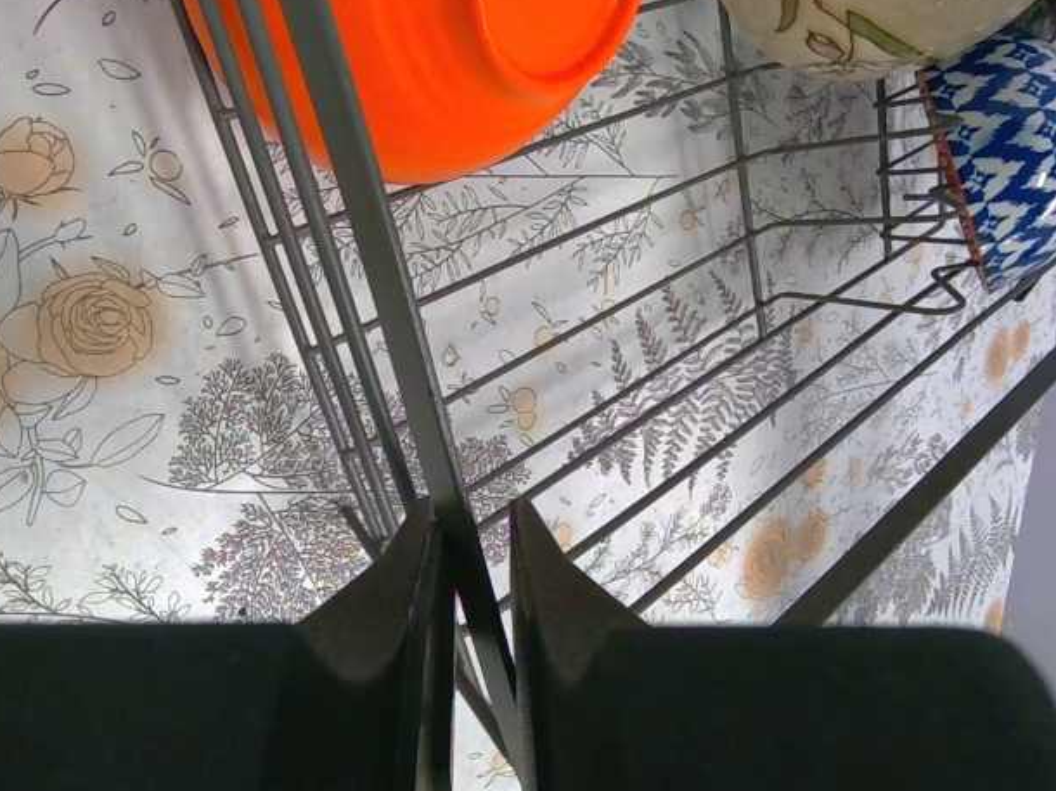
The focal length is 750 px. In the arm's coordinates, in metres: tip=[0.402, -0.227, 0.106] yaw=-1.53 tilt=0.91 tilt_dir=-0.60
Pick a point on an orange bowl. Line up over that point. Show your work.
Orange bowl: pixel (471, 57)
Going straight down, the gripper lands at: (295, 429)
Offset right in the picture: about 0.007 m
Offset up in the picture: about 0.088 m
Picture right, in the arm's axes = (cos(yaw), sin(yaw)) = (cos(-1.53), sin(-1.53)) = (0.041, -0.999)
Picture up, in the arm's axes = (-sin(yaw), cos(yaw)) = (0.999, 0.041)
Move = offset right * picture right + offset up * picture up = 0.007 * (0.041, -0.999) + 0.088 * (0.999, 0.041) = (0.088, -0.003) m
Goal = tip + move = (0.402, -0.227) + (0.088, -0.003) = (0.490, -0.230) m
Distance to move = sqrt(0.088^2 + (-0.003)^2) = 0.088 m
Lined up before moving (within 0.02 m)? 0.088 >= 0.02, so no
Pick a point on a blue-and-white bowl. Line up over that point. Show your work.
Blue-and-white bowl: pixel (1017, 160)
Going straight down, the gripper lands at: (295, 429)
Offset right in the picture: about 0.235 m
Offset up in the picture: about 0.087 m
Picture right, in the arm's axes = (cos(yaw), sin(yaw)) = (cos(-1.53), sin(-1.53)) = (0.041, -0.999)
Picture up, in the arm's axes = (-sin(yaw), cos(yaw)) = (0.999, 0.041)
Move = offset right * picture right + offset up * picture up = 0.235 * (0.041, -0.999) + 0.087 * (0.999, 0.041) = (0.097, -0.231) m
Goal = tip + move = (0.402, -0.227) + (0.097, -0.231) = (0.499, -0.458) m
Distance to move = sqrt(0.097^2 + (-0.231)^2) = 0.251 m
Lined up before moving (within 0.02 m)? 0.251 >= 0.02, so no
